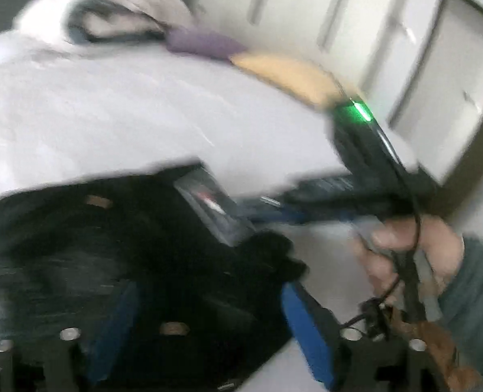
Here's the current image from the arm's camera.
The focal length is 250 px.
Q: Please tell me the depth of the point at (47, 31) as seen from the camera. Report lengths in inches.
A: About 19.3 in.
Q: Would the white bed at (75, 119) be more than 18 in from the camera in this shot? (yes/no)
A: no
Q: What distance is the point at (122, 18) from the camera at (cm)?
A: Depth: 71.8 cm.
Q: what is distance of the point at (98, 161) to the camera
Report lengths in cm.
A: I'd estimate 27.1 cm.
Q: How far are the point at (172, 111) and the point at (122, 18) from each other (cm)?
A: Roughly 72.3 cm.
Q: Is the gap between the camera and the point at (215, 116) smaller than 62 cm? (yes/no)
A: yes
